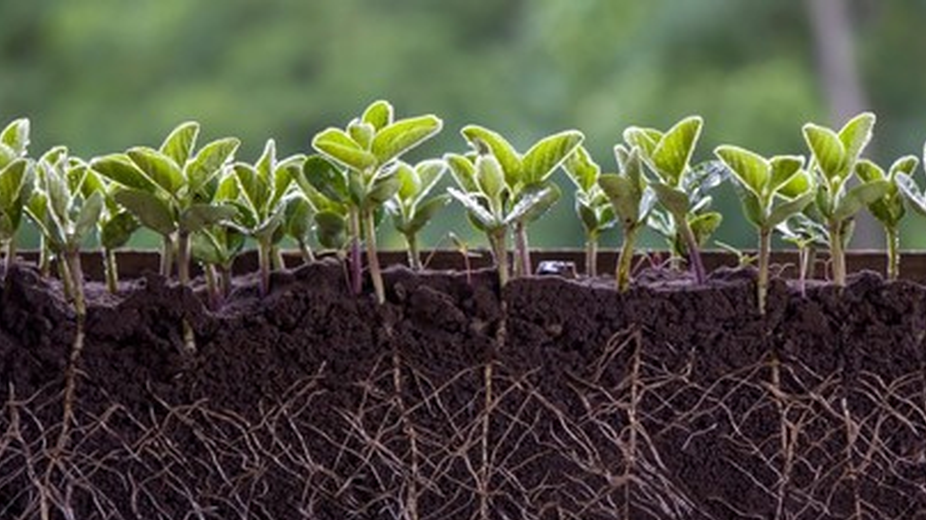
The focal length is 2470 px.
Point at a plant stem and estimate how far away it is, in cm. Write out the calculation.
Pixel: (374, 260)
Edges: (367, 211), (379, 303)
Apparent size = sqrt((379 - 367)^2 + (303 - 211)^2) = 93 px
Real size: about 4.5 cm
Distance from the camera = focal length * real size / apparent size = 2470 * 4.5 / 93 = 119.5 cm
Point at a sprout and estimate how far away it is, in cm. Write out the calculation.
Pixel: (363, 177)
Edges: (351, 287), (381, 101)
Apparent size = sqrt((381 - 351)^2 + (287 - 101)^2) = 188 px
Real size: about 9.1 cm
Distance from the camera = focal length * real size / apparent size = 2470 * 9.1 / 188 = 119.6 cm
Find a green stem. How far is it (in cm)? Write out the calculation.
Pixel: (762, 269)
Edges: (759, 314), (766, 227)
Apparent size = sqrt((766 - 759)^2 + (314 - 227)^2) = 87 px
Real size: about 4.3 cm
Distance from the camera = focal length * real size / apparent size = 2470 * 4.3 / 87 = 122.1 cm
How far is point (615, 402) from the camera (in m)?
1.213
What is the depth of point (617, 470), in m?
1.221
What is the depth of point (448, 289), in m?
1.208
